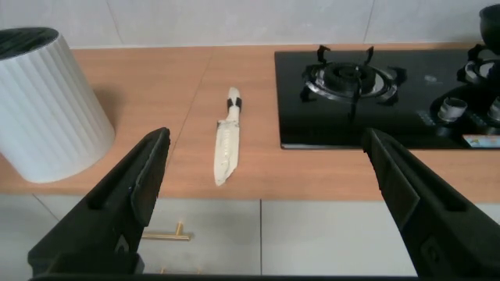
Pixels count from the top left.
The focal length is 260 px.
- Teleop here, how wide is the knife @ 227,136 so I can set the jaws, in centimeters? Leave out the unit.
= 4
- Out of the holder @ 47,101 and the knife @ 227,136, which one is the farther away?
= knife
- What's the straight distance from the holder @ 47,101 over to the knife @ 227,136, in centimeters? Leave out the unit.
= 27
